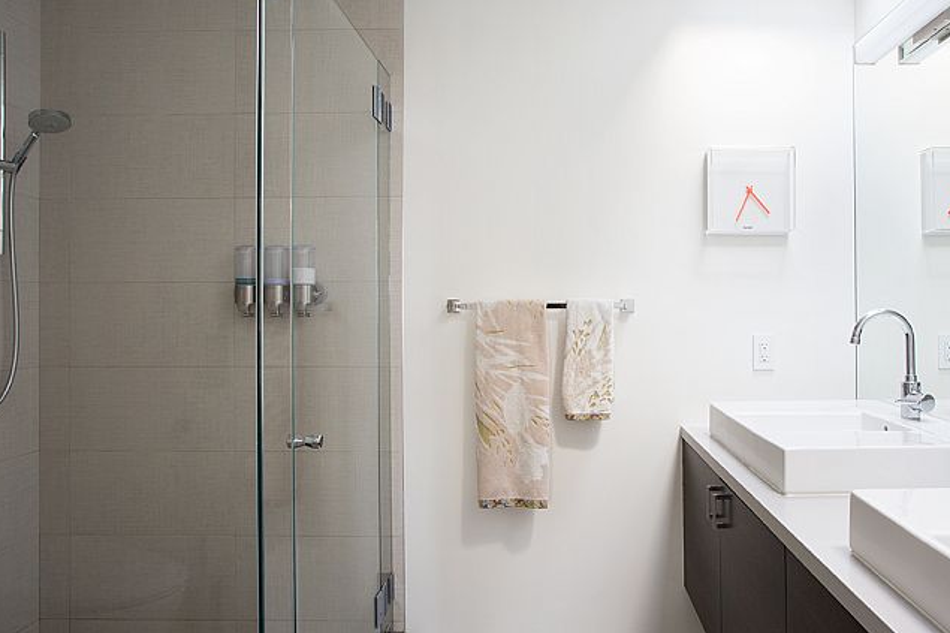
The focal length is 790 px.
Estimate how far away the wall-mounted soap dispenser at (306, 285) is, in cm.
167.5
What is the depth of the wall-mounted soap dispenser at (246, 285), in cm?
143.5
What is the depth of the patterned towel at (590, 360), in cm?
250.8
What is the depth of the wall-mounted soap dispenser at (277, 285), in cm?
150.9
